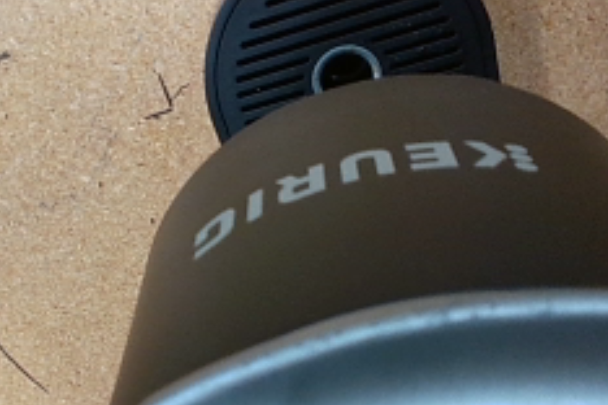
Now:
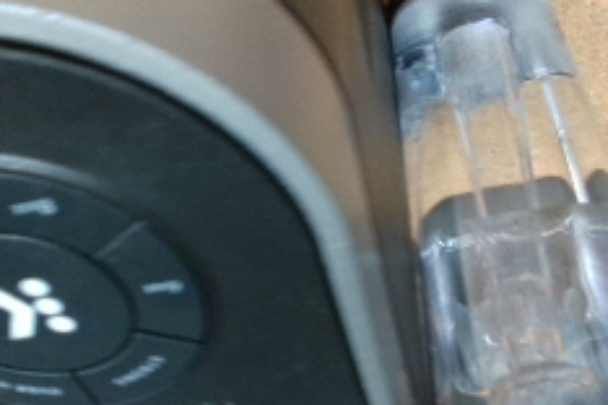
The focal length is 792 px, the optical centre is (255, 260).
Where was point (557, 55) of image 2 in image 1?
out of view
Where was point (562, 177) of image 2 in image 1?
out of view
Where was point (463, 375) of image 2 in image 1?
out of view
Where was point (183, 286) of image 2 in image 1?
out of view
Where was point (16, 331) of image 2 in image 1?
out of view
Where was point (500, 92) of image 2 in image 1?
out of view
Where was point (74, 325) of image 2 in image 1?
out of view
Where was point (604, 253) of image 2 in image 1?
out of view
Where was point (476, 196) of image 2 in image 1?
out of view
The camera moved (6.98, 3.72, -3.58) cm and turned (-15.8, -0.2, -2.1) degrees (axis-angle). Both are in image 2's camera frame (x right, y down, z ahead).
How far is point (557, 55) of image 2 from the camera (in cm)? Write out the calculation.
Match in image 1: out of view, so can't triangulate
Depth ≈ 37.7 cm
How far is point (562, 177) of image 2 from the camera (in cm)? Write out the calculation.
Match in image 1: out of view, so can't triangulate
Depth ≈ 31.6 cm
